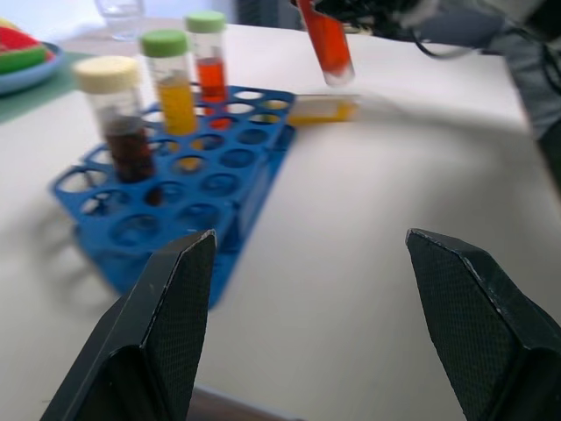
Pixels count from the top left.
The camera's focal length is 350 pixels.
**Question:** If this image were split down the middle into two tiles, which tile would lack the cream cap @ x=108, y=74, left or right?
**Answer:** right

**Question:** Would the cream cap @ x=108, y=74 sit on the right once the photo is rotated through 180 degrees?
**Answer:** yes

